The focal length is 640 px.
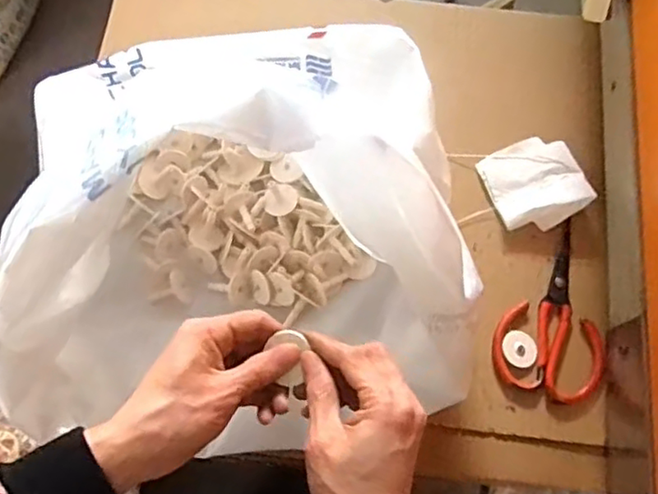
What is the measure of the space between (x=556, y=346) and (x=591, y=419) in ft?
0.257

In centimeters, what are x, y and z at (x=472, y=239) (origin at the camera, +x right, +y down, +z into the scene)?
(15.7, -0.9, 69.9)

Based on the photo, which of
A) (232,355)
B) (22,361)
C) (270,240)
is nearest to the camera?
(232,355)

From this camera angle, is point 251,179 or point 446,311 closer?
point 446,311

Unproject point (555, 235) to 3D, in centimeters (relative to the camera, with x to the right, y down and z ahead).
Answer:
(24.6, -1.3, 69.2)

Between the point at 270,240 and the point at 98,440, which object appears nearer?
the point at 98,440

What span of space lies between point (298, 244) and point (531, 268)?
9.87 inches

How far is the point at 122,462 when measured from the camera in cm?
36.3

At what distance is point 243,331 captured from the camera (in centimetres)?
42.1

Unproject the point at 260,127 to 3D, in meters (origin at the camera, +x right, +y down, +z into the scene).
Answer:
(-0.047, -0.081, 0.433)

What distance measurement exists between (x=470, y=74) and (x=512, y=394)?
35.6 centimetres

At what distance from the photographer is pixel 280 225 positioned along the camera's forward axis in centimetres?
66.6

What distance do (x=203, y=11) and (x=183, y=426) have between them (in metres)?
0.549

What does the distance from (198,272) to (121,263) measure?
3.10 inches

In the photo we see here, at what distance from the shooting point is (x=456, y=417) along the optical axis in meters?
0.638

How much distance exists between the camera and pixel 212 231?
67.2cm

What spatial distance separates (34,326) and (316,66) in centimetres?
37.1

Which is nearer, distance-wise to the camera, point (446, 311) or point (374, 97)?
point (446, 311)

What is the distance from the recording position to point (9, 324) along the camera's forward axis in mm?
464

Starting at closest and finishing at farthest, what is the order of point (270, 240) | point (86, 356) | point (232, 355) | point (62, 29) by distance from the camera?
point (232, 355) < point (86, 356) < point (270, 240) < point (62, 29)

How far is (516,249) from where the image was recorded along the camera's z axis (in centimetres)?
69.2

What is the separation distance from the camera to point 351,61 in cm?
66.4

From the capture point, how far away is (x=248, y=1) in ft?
2.495
